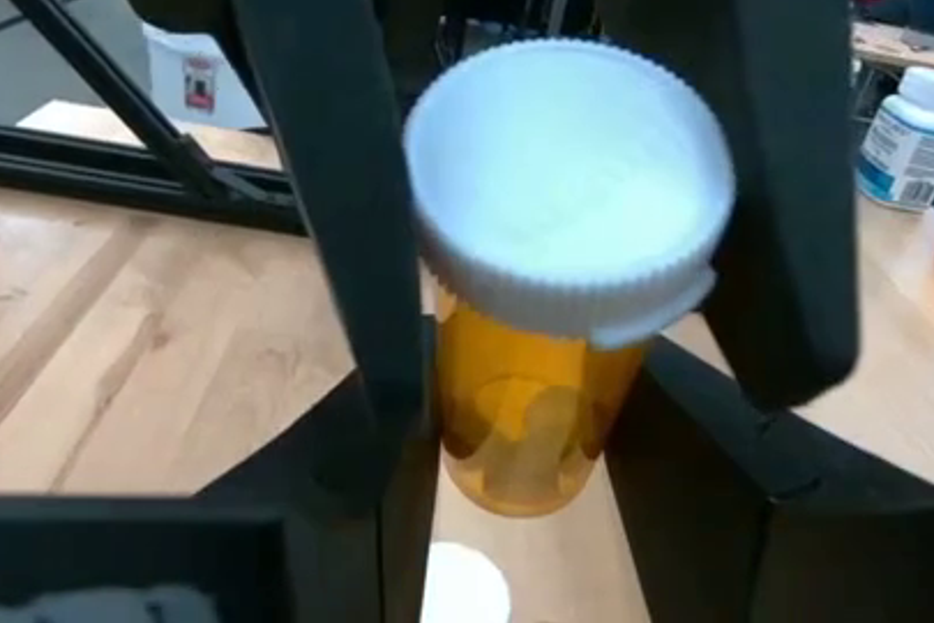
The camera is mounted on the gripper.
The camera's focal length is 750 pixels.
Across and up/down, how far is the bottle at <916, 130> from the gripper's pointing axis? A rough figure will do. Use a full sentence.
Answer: To line the gripper up with the bottle at <916, 130> in its own frame, it should move 0.28 metres to the right and 0.06 metres down.
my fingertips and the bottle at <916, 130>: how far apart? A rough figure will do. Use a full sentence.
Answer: The bottle at <916, 130> sits 0.45 metres from the gripper's fingertips.
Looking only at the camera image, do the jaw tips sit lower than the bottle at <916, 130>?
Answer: Yes.
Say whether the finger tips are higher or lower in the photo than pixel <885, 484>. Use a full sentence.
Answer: The finger tips are higher in the photo.
